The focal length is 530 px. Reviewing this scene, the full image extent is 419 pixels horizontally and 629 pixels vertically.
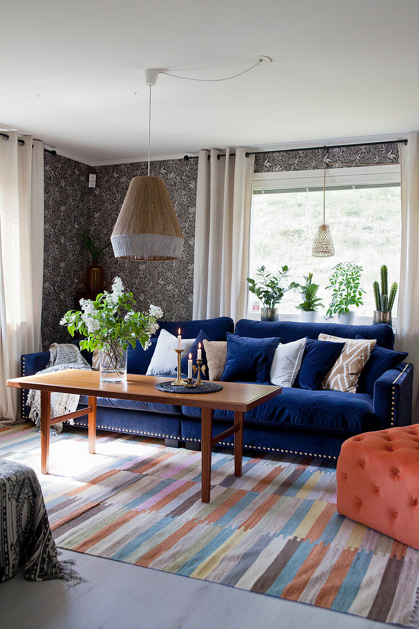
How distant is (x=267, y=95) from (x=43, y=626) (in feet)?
11.0

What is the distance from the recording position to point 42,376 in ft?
11.5

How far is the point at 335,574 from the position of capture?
2137mm

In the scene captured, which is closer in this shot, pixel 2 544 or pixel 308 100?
pixel 2 544

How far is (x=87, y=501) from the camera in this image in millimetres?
2818

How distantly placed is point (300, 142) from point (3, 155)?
104 inches

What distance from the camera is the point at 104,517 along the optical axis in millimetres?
2643

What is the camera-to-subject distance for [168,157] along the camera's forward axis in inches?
213

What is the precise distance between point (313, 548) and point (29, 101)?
138 inches

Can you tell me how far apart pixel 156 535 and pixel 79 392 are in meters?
0.97

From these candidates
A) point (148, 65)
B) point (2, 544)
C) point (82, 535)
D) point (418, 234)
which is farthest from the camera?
point (418, 234)

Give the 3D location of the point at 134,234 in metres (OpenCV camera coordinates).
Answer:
(-0.42, -0.45, 2.95)

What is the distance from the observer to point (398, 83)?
3.44 meters

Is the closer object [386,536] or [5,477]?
[5,477]

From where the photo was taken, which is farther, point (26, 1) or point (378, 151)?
point (378, 151)

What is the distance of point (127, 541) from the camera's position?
7.85 ft

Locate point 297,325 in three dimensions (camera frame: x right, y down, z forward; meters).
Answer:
(0.74, 0.09, 4.46)

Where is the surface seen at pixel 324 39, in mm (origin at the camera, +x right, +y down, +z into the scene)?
(620, -1485, 2859)

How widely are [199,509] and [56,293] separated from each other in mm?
3199

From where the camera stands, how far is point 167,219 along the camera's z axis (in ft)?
9.87

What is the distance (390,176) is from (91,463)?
346 centimetres

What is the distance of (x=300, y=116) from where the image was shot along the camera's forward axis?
416 cm

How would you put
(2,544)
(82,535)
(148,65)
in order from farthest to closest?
1. (148,65)
2. (82,535)
3. (2,544)
